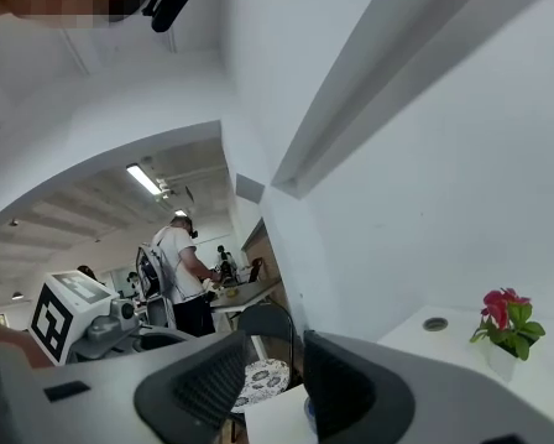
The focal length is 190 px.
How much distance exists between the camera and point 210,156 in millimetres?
3037

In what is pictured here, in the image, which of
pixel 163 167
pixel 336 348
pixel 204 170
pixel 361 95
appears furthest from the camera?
pixel 204 170

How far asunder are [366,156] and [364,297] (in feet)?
2.02

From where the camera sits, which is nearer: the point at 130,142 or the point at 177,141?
the point at 130,142

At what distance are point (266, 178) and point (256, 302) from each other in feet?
3.37

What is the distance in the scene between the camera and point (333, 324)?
1082 millimetres

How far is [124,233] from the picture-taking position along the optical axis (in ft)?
13.90

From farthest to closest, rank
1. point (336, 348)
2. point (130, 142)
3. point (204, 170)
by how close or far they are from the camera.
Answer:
point (204, 170) > point (130, 142) > point (336, 348)

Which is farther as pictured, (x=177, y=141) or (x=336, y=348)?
(x=177, y=141)

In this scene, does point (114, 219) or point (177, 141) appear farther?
point (114, 219)

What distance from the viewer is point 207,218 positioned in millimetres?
4458

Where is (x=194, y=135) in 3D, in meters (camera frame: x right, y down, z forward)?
(-0.646, -0.701, 1.369)

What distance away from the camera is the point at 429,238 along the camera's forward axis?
44.8 centimetres

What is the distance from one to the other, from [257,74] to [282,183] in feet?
2.12

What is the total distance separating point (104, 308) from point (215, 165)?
11.316ft

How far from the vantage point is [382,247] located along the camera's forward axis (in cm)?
63.2

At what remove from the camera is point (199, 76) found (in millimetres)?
1359

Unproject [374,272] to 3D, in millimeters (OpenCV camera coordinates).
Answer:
(399, 201, 701)

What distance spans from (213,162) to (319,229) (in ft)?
9.19

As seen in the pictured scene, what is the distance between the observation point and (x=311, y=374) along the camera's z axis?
0.09m

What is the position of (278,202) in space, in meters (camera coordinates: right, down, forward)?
(0.012, -0.125, 1.176)

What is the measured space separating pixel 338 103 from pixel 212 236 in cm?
426.7

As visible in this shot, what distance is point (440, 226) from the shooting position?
1.344 feet
